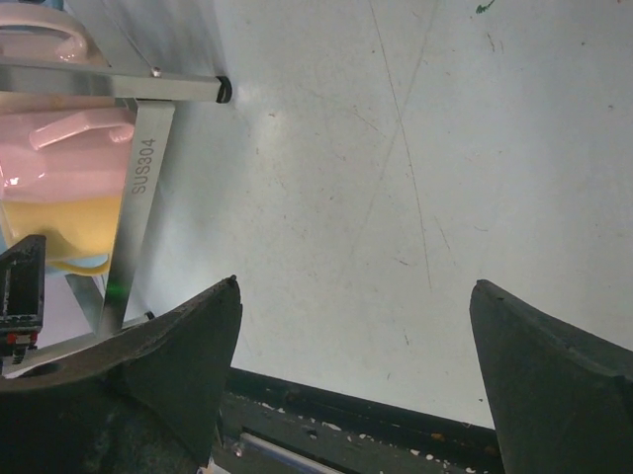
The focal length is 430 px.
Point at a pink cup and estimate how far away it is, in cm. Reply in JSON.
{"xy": [54, 153], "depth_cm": 33.9}
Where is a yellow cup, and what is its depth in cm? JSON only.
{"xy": [77, 224], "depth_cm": 40.3}
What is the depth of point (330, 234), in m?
0.33
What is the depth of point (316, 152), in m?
0.33
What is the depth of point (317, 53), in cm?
30.3
